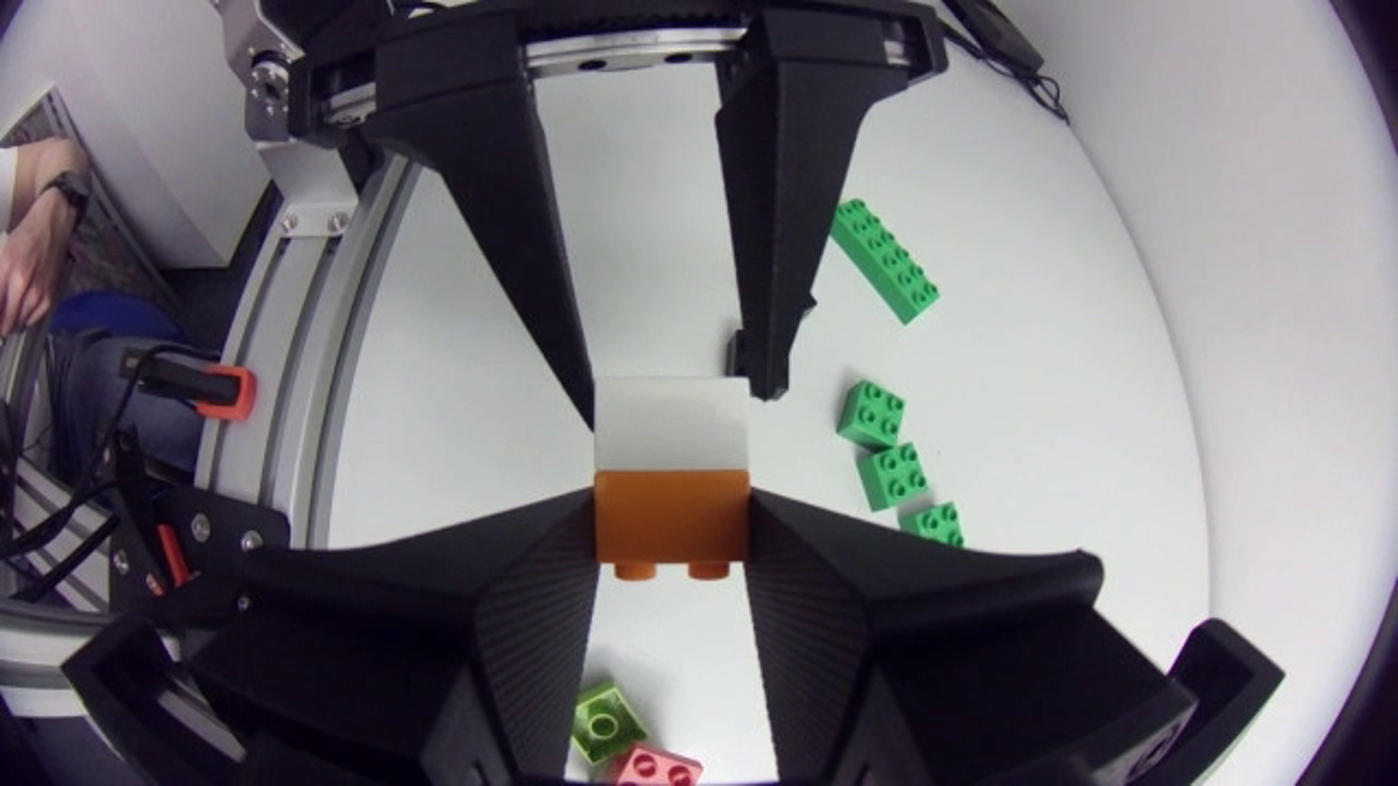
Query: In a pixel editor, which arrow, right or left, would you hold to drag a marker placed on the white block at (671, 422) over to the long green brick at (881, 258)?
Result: right
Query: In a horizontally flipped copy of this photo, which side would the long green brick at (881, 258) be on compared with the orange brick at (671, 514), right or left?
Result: left
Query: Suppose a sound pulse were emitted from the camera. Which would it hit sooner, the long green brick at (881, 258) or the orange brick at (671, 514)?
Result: the orange brick
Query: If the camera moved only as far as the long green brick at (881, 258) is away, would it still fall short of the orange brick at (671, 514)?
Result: no
